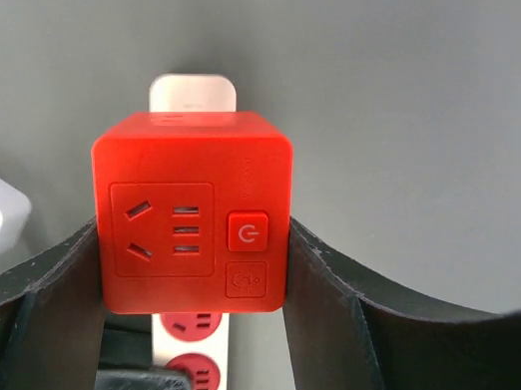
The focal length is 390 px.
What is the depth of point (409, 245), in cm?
23.4
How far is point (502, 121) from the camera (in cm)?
21.3
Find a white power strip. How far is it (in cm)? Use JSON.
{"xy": [174, 93], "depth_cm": 20.7}
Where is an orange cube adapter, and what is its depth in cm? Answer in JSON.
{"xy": [192, 186], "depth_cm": 11.0}
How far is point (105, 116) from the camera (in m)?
0.257
